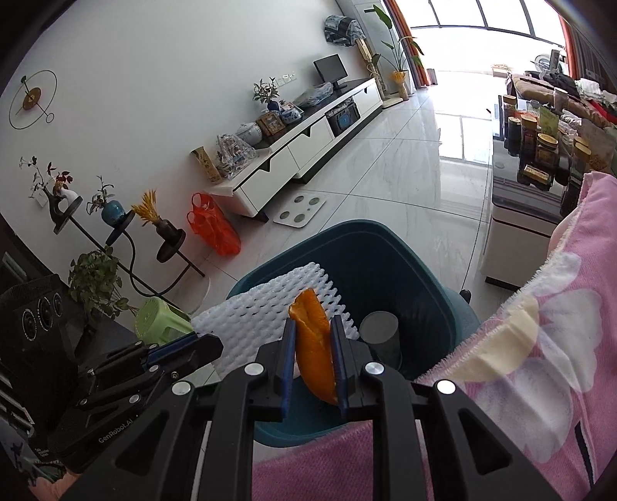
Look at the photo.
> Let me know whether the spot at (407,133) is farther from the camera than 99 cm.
Yes
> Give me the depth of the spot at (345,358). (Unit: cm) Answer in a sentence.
Measured from the camera, the spot at (345,358) is 8.8 cm away.
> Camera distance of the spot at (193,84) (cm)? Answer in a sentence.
Along the camera's viewing axis, the spot at (193,84) is 111.2 cm out.
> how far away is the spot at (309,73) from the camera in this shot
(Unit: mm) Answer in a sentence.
In this image, the depth of the spot at (309,73) is roughly 1720 mm.
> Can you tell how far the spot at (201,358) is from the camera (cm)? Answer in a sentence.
The spot at (201,358) sits 14.0 cm from the camera.
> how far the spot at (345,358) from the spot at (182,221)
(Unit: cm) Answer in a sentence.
The straight-line distance between the spot at (345,358) and the spot at (182,221) is 163.5 cm.
